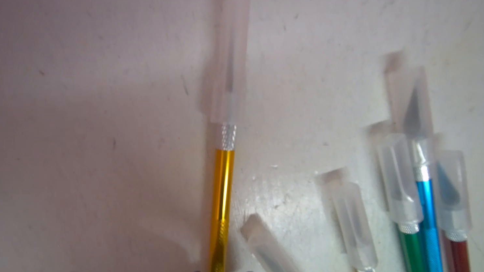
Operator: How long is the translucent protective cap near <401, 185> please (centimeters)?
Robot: About 4.3 centimeters, I think.
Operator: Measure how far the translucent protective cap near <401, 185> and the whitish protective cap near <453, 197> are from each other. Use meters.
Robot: About 0.031 meters apart.
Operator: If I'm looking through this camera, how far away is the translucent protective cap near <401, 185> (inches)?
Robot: 4.0 inches from the camera.
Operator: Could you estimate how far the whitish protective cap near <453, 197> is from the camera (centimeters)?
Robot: About 10.6 centimeters from the camera.
